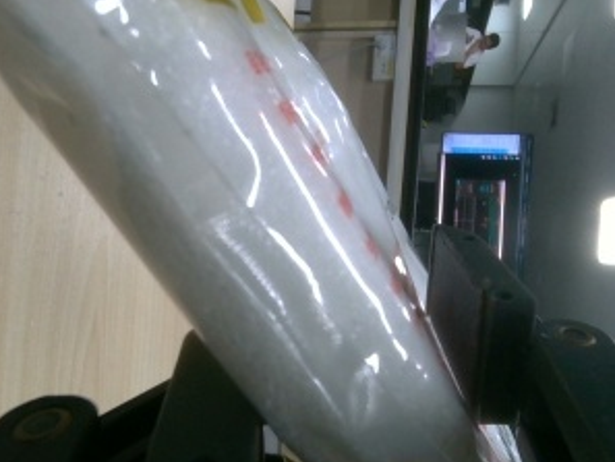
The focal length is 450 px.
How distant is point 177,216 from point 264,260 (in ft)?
0.045

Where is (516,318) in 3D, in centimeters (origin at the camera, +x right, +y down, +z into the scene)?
(3.3, 1.4, 6.8)

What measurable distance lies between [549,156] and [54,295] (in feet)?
8.991

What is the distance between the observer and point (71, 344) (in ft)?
0.870

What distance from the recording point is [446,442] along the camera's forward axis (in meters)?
0.071

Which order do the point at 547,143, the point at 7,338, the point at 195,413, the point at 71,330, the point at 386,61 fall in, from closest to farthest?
the point at 195,413 → the point at 7,338 → the point at 71,330 → the point at 386,61 → the point at 547,143

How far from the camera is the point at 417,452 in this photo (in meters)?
0.070

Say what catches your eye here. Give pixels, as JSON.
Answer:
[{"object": "bag", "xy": [232, 222]}]

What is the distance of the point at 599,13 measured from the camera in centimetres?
198.7

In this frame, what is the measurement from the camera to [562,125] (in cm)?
234.4

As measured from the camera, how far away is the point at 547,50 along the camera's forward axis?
2441 millimetres

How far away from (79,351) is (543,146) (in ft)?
9.046

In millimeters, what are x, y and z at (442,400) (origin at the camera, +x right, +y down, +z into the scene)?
(22, 28, 72)

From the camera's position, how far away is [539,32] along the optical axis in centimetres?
245.8

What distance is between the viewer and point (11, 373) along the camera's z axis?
0.751 feet

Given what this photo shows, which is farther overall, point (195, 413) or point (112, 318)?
point (112, 318)

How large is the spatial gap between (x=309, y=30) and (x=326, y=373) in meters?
1.419
